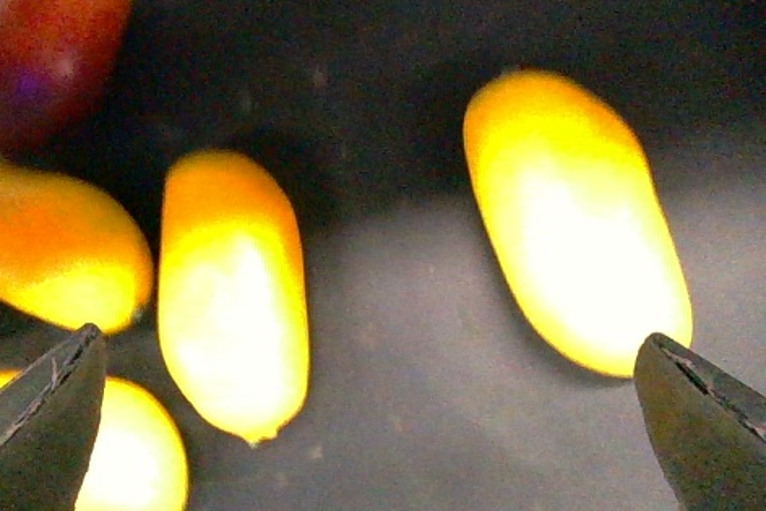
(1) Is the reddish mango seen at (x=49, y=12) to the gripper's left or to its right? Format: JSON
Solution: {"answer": "left"}
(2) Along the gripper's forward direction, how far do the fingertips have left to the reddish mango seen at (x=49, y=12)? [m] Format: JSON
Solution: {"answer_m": 0.228}
